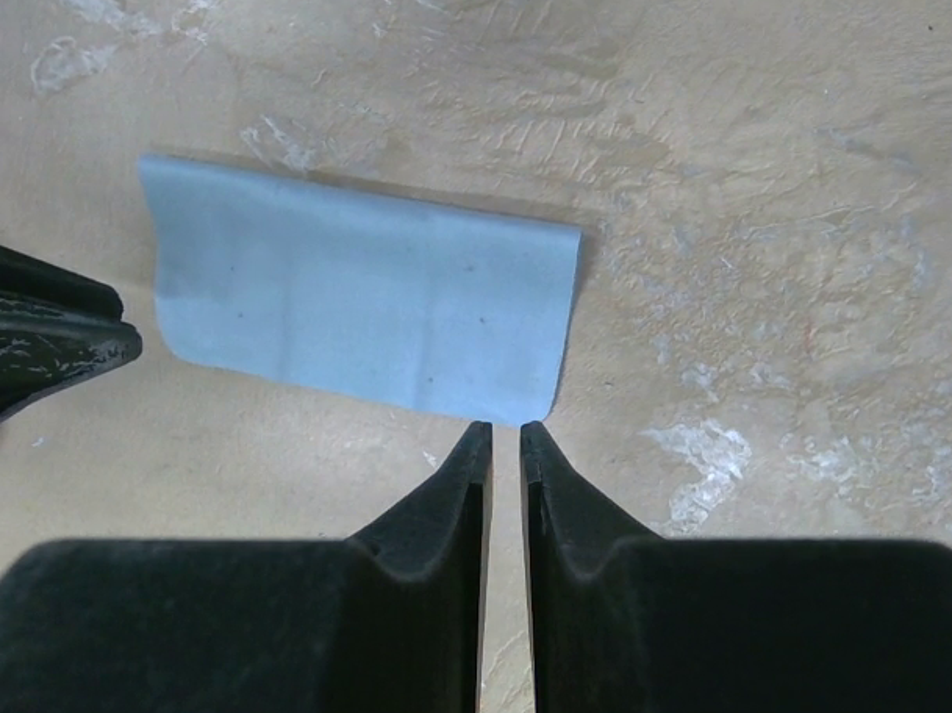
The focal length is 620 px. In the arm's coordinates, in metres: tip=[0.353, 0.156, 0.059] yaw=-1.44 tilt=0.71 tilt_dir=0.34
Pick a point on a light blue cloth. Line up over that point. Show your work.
Light blue cloth: pixel (415, 305)
Spot straight below the gripper: (532, 391)
Offset right in the image ≈ -0.037 m
Offset up in the image ≈ 0.026 m
Image right, in the arm's axes = (cos(yaw), sin(yaw)) = (cos(-1.44), sin(-1.44)) = (0.130, -0.991)
Image up, in the arm's axes = (-sin(yaw), cos(yaw)) = (0.991, 0.130)
Move = offset right · image right + offset up · image up = -0.037 · (0.130, -0.991) + 0.026 · (0.991, 0.130) = (0.021, 0.040) m
New position = tip + move = (0.353, 0.156) + (0.021, 0.040) = (0.374, 0.196) m
Length of the move = √(0.021² + 0.040²) = 0.045 m
Already lined up (within 0.02 m)? 0.045 ≥ 0.02, so no
